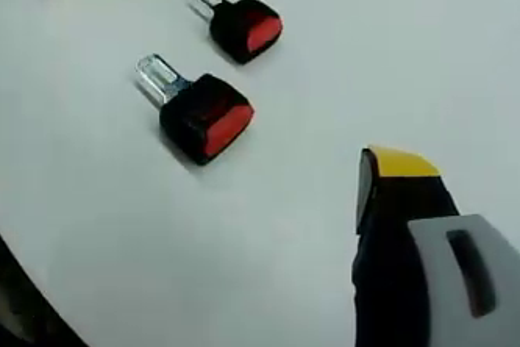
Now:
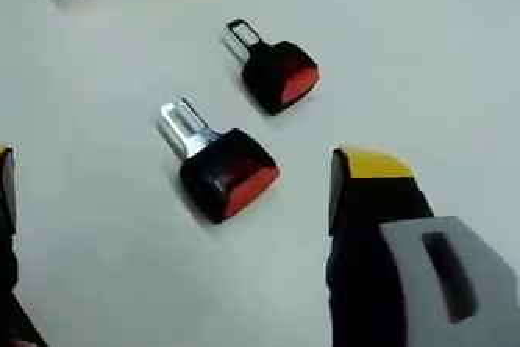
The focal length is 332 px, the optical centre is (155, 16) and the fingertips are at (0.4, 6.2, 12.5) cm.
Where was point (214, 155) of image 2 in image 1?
[189, 101]
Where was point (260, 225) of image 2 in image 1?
[241, 162]
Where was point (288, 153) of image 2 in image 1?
[260, 97]
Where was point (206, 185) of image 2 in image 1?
[185, 128]
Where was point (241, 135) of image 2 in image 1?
[212, 79]
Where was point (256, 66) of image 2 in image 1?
[222, 22]
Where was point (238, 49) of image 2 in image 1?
[203, 9]
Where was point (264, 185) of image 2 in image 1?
[241, 125]
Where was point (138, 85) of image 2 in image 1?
[112, 52]
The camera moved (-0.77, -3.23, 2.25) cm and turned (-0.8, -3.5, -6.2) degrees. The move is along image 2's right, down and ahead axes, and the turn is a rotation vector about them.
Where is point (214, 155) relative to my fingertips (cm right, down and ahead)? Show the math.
Match in image 1: (189, 101)
Lens distortion: too large to triangulate
Depth by eye ~ 19.1 cm
Right of the camera ~ 3.7 cm
Down from the camera ~ 8.7 cm
Offset = (right, down, depth) - fingertips = (3.7, 8.7, 19.1) - (0.4, 6.2, 12.5) = (3.3, 2.5, 6.6) cm
If I closed now, would that point be between the fingertips? no
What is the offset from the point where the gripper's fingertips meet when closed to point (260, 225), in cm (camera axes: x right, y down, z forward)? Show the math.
Match in image 1: (241, 162)
Lens distortion: too large to triangulate
Depth by eye ~ 17.7 cm
Right of the camera ~ 6.8 cm
Down from the camera ~ 13.7 cm
Offset = (right, down, depth) - fingertips = (6.8, 13.7, 17.7) - (0.4, 6.2, 12.5) = (6.4, 7.5, 5.2) cm
If I closed now, would that point be between the fingertips? no
